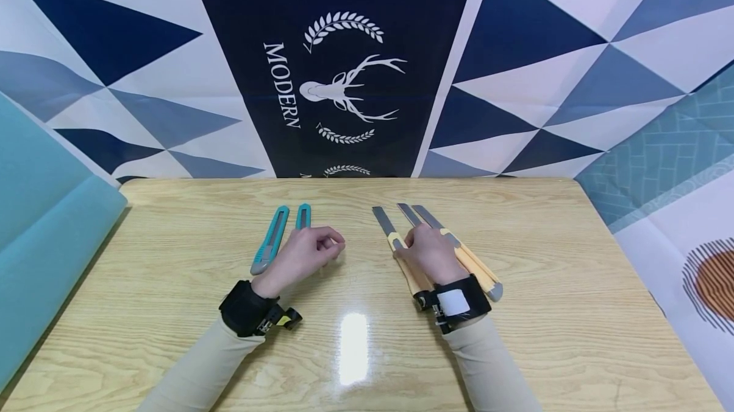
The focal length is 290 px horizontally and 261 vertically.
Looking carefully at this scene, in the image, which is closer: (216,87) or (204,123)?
(216,87)

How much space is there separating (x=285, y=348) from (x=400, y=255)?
0.238 meters

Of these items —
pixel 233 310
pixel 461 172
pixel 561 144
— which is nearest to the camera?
pixel 233 310

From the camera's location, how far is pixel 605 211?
601mm

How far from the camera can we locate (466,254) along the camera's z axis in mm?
520

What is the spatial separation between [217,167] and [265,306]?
1.273ft

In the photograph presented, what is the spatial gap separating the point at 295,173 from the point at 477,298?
1.468 feet

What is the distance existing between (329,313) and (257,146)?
0.366 metres

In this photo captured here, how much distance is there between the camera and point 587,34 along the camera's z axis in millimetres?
361

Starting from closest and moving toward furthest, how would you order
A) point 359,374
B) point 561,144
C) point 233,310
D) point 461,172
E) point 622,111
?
point 233,310 < point 359,374 < point 622,111 < point 561,144 < point 461,172

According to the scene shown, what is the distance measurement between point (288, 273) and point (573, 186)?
2.025 feet

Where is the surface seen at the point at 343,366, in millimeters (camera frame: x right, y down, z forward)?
(-34, 256, 413)

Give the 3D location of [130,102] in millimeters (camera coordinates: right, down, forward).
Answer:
(-370, -179, 437)

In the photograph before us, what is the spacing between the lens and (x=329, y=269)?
0.507 meters

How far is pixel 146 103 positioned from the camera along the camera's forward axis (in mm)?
440

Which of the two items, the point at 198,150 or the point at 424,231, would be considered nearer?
the point at 424,231

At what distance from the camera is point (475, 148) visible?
55.1 centimetres

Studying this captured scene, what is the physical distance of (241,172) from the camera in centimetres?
62.2

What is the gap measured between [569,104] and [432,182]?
27.8cm

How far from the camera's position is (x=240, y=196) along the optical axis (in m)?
0.606

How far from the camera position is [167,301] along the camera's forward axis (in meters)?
0.460

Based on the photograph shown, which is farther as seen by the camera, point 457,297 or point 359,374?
point 359,374

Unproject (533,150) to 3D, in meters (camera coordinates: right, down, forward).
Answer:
(0.312, -0.115, 0.554)
